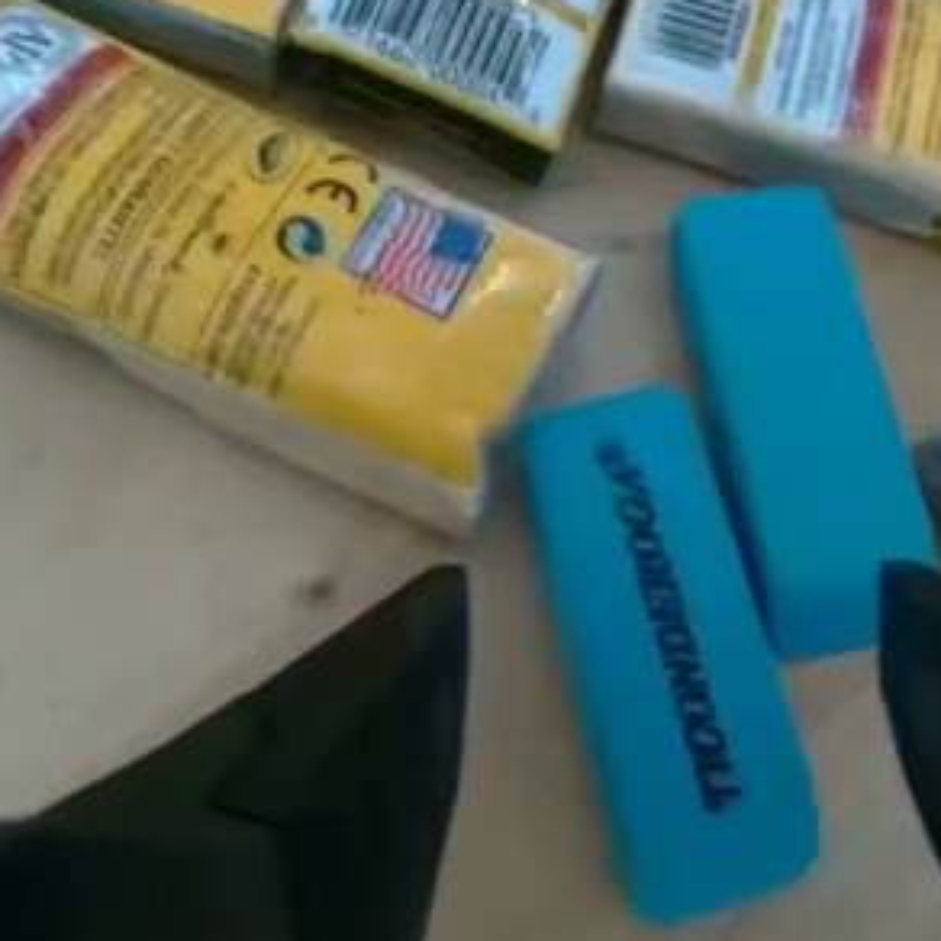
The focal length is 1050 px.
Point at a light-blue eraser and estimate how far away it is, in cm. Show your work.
Location: (700, 765)
Endpoints: (605, 401), (734, 904)
Size in the image = √((734 - 605)² + (904 - 401)²) = 519 px
True size ≈ 5.3 cm
Depth = focal length × true size / size in the image = 1050 × 5.3 / 519 = 10.7 cm
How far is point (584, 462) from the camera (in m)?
0.114
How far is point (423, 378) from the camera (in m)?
0.112
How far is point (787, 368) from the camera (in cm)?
11.9
